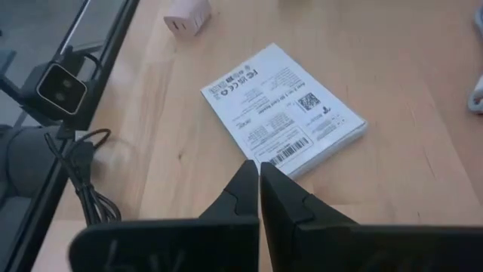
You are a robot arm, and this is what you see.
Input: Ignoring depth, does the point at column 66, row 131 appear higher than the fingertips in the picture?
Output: yes
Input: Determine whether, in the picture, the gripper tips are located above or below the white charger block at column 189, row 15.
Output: below
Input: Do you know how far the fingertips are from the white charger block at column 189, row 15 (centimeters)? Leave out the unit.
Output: 24.0
